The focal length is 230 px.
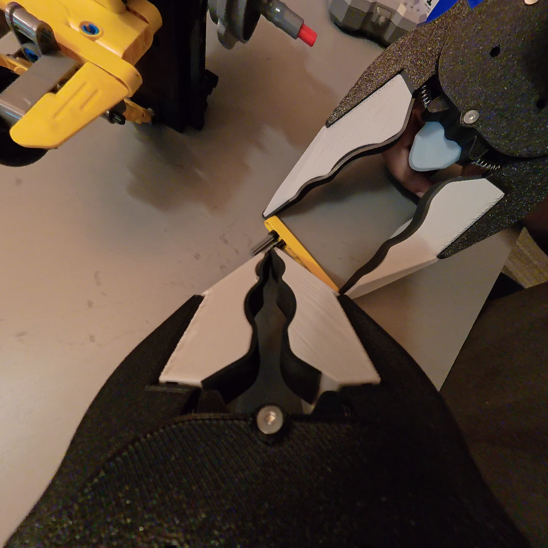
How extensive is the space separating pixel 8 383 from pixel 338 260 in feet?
0.638

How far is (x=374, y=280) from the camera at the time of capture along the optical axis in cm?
14.2

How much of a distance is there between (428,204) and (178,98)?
157mm

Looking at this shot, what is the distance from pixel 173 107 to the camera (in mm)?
145

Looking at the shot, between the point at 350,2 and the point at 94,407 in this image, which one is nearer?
the point at 94,407

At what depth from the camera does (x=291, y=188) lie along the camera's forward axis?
0.474 ft

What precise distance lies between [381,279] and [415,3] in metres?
0.305

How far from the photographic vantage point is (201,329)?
0.080 m

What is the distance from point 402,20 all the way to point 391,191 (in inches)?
7.26

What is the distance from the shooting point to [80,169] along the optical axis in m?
0.138

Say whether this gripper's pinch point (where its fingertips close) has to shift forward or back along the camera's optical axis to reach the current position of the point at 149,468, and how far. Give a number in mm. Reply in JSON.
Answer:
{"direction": "back", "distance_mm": 108}

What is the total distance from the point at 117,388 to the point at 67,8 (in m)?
0.129

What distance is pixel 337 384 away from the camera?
0.208 ft

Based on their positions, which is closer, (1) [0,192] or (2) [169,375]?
(2) [169,375]

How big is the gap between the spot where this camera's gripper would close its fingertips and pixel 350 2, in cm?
26.6

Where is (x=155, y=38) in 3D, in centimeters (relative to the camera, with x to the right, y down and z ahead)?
(-5.7, -11.4, 11.2)

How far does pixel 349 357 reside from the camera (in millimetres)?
70

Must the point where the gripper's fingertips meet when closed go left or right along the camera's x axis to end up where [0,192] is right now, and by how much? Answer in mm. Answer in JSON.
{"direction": "left", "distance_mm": 147}

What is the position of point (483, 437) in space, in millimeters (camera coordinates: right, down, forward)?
(118, 92, 129)

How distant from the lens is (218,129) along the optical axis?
0.173m

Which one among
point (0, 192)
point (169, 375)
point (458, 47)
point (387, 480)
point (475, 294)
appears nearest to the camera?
point (387, 480)

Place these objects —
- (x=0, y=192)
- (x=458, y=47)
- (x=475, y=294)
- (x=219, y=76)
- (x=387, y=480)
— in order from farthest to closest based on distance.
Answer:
(x=475, y=294), (x=219, y=76), (x=0, y=192), (x=458, y=47), (x=387, y=480)

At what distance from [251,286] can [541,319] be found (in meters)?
0.209

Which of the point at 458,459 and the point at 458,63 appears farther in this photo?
the point at 458,63

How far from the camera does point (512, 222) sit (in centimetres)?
11.5

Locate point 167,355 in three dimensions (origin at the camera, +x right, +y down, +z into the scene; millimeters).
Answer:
(-33, 25, 71)

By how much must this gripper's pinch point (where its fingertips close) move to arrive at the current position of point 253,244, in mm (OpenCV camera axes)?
(-14, -6, 6)
